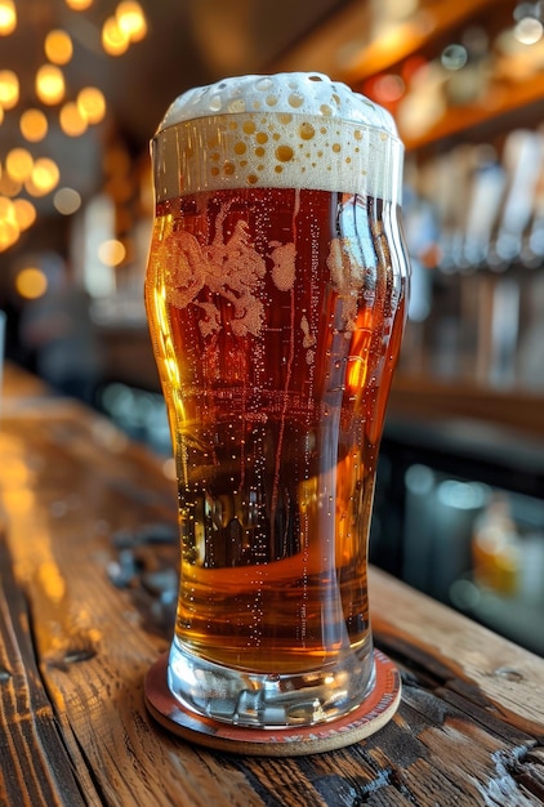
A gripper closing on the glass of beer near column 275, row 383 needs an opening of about 72 mm.
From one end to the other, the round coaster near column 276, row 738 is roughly 73 mm.
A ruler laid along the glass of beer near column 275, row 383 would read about 207 mm.
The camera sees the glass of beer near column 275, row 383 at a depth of 380 mm.
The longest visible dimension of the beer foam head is 76 mm.
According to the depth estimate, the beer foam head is 380 mm from the camera.
